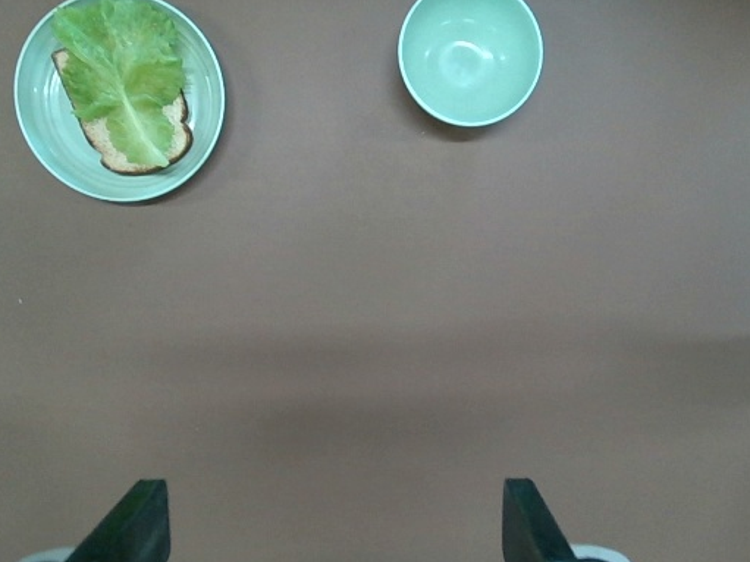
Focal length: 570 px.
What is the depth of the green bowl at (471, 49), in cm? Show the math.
Physical size ≈ 13.5 cm
Opposite edges: (398, 51), (542, 51)
Size in pixels = 542 - 398 = 144 px
Depth = focal length × physical size / size in pixels = 570 × 13.5 / 144 = 53.4 cm
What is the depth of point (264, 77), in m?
0.569
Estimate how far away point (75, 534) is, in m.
0.610
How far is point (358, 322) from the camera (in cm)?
59.7
